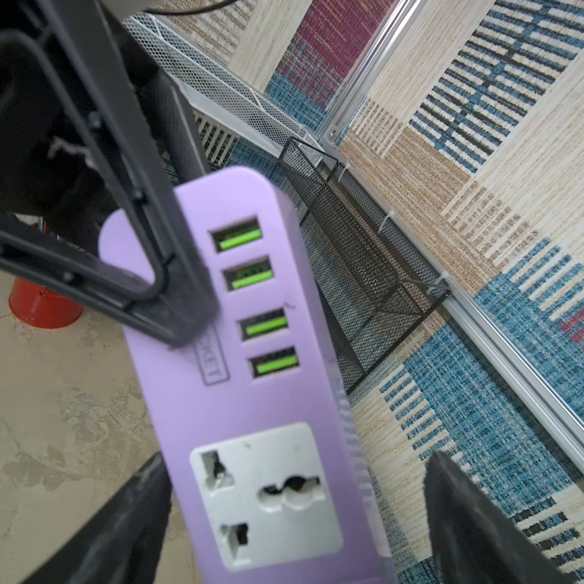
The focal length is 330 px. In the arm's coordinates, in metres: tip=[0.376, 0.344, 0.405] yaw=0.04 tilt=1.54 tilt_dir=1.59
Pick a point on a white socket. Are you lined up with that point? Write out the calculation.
White socket: pixel (266, 525)
Going straight down, the gripper lands at: (302, 476)
Offset right in the image ≈ -0.008 m
Offset up in the image ≈ -0.013 m
Image right, in the arm's axes = (cos(yaw), sin(yaw)) = (cos(0.04), sin(0.04)) = (0.999, 0.040)
Image up, in the arm's axes = (-sin(yaw), cos(yaw)) = (-0.040, 0.999)
Move = offset right × image right + offset up × image up = -0.008 × (0.999, 0.040) + (-0.013) × (-0.040, 0.999) = (-0.007, -0.013) m
New position = tip + move = (0.376, 0.344) + (-0.007, -0.013) = (0.369, 0.331) m
Length of the move = √((-0.007)² + (-0.013)²) = 0.015 m
Lined up (within 0.02 m)? 0.015 < 0.02, so yes
